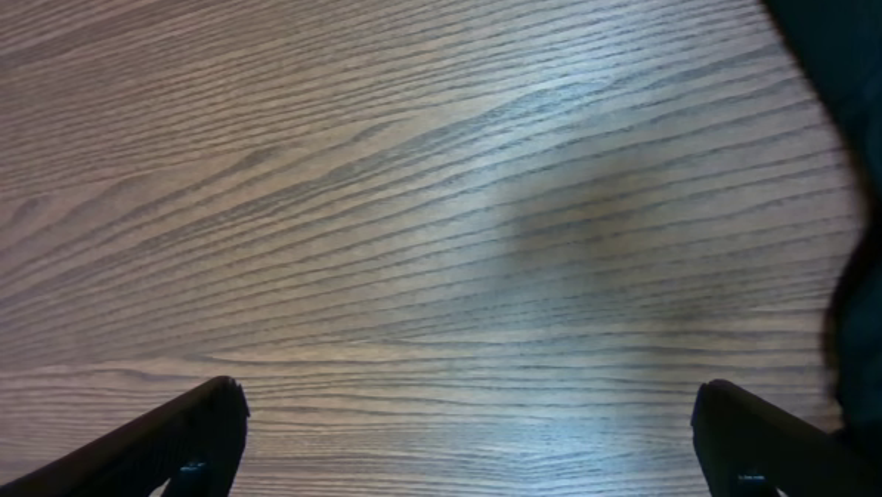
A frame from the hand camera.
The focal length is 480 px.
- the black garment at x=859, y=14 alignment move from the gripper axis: 15.4 centimeters right; 7.0 centimeters up
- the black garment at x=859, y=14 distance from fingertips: 21.7 centimeters
